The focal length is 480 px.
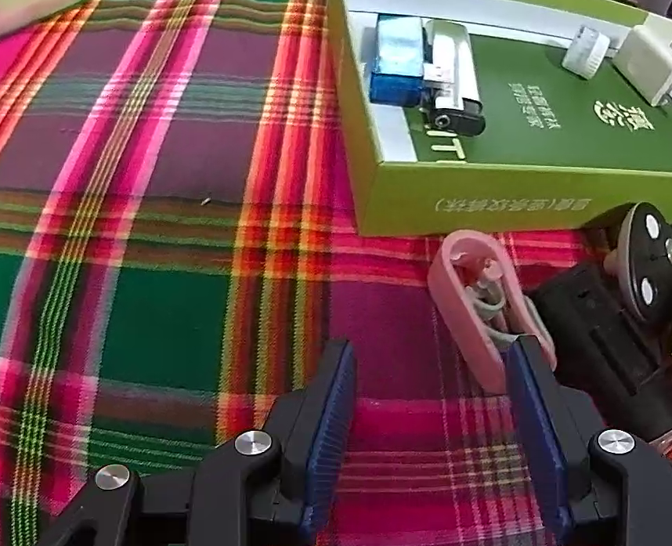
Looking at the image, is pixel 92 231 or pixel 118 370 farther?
pixel 92 231

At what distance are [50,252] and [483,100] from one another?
18.7 cm

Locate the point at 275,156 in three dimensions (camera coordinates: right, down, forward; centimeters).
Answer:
(-2.3, -4.2, 17.2)

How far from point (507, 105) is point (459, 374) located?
0.431ft

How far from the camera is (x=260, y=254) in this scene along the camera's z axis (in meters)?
0.150

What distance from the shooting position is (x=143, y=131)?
0.566ft

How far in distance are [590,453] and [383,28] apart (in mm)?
187

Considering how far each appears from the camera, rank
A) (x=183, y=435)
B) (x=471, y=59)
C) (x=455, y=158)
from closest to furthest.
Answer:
1. (x=183, y=435)
2. (x=455, y=158)
3. (x=471, y=59)

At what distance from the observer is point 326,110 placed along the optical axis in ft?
0.613

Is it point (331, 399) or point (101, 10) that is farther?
point (101, 10)

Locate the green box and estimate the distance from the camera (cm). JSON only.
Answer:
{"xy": [555, 193], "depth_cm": 14.5}

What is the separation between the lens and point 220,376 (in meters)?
0.131

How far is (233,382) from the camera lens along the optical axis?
0.130 m

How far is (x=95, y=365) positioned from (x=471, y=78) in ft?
0.597

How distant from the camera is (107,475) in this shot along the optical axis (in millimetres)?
74

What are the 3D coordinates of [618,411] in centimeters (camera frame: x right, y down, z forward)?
(7.9, 4.2, 11.8)

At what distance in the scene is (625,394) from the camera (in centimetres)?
11.7

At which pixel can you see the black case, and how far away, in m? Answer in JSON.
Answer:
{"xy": [602, 350], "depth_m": 0.124}

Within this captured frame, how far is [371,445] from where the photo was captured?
125 mm
